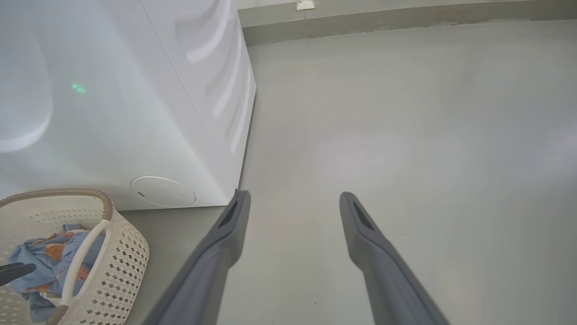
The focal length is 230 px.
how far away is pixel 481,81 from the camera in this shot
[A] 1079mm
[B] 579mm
B
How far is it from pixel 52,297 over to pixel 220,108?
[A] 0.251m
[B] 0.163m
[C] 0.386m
C
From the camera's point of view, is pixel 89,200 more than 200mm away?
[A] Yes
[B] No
A
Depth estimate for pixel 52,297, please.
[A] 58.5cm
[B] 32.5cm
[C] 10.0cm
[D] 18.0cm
B
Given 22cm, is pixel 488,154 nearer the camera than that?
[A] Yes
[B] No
B
